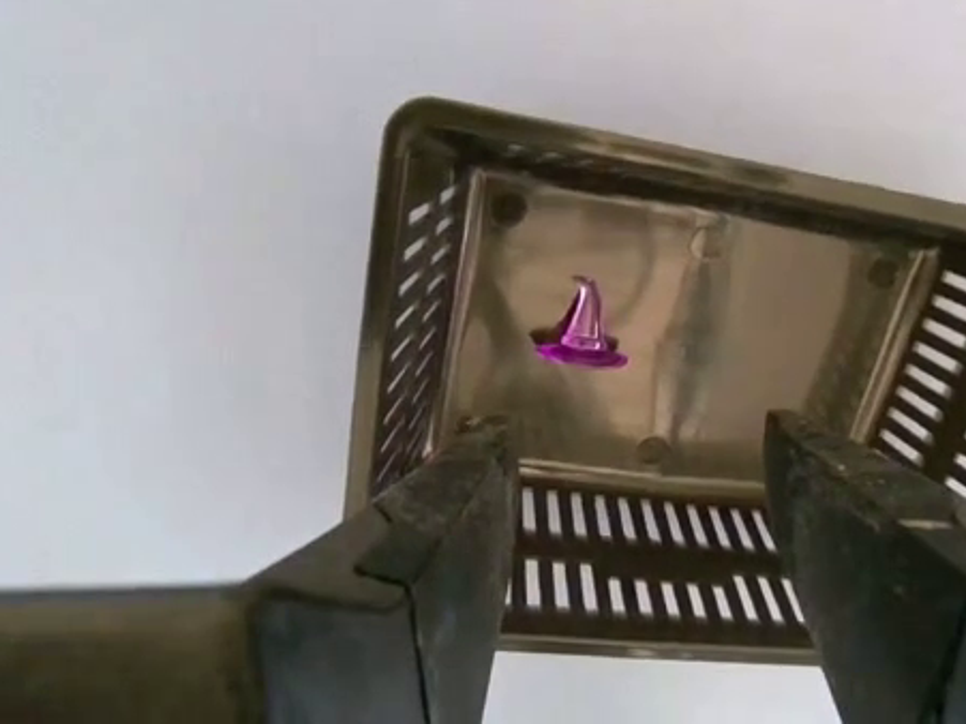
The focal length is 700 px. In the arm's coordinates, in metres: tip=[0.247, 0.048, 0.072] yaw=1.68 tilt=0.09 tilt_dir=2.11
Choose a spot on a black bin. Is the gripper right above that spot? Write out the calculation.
Black bin: pixel (748, 360)
Spot straight below the gripper: (592, 325)
Offset right in the image ~ 0.043 m
Offset up in the image ~ -0.012 m
Image right, in the arm's axes = (cos(yaw), sin(yaw)) = (cos(1.68), sin(1.68)) = (-0.109, 0.994)
Image up, in the arm's axes = (-sin(yaw), cos(yaw)) = (-0.994, -0.109)
Move = offset right * image right + offset up * image up = 0.043 * (-0.109, 0.994) + (-0.012) * (-0.994, -0.109) = (0.007, 0.044) m
Target = tip + move = (0.247, 0.048) + (0.007, 0.044) = (0.254, 0.092) m
Distance to move = sqrt(0.007**2 + 0.044**2) = 0.045 m
Lined up (within 0.02 m)? 0.045 >= 0.02, so no
